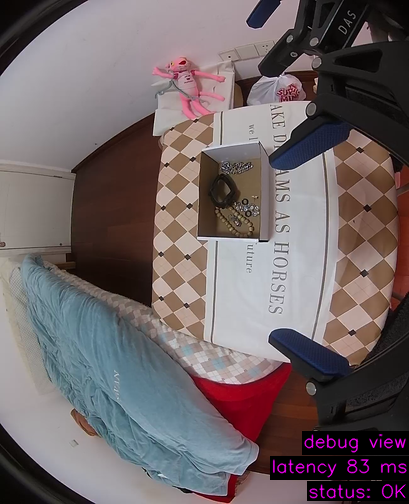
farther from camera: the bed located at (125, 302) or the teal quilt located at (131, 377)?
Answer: the bed
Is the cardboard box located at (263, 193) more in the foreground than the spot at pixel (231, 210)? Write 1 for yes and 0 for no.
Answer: 1
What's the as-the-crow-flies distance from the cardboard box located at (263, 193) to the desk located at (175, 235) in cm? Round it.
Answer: 25 cm
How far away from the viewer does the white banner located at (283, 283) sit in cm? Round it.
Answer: 35 cm
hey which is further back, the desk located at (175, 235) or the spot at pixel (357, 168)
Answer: the desk located at (175, 235)
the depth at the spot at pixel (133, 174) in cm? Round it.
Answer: 119 cm
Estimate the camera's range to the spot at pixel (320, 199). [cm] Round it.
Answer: 31 cm
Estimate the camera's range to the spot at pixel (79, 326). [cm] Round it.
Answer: 49 cm
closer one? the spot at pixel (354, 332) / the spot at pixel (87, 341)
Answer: the spot at pixel (354, 332)
